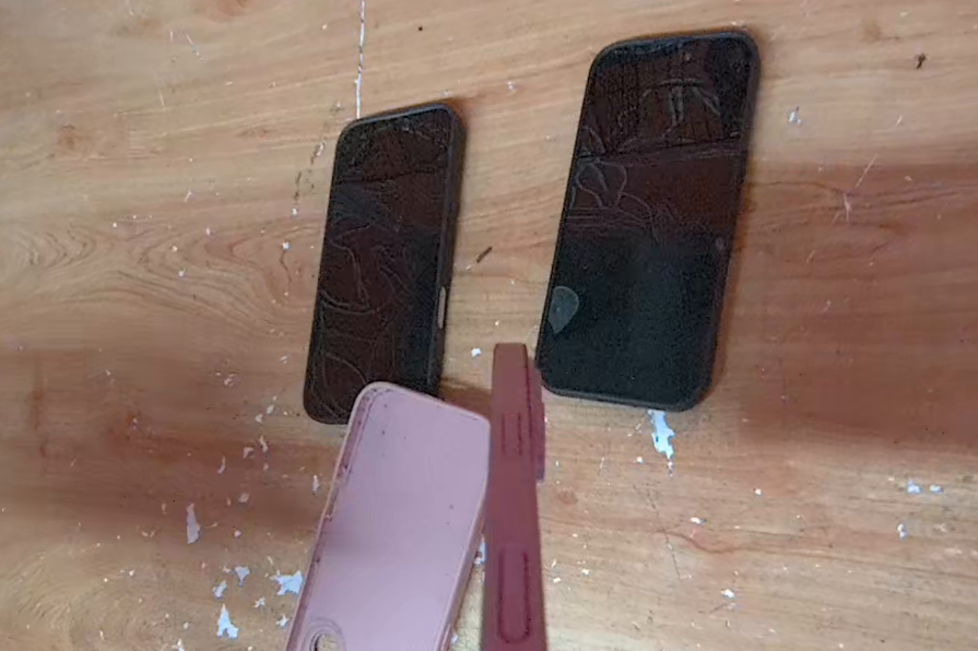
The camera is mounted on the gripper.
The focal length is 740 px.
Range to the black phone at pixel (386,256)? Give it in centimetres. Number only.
35.8
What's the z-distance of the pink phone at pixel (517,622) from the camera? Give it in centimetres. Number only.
8.6
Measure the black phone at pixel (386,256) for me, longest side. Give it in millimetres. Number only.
132
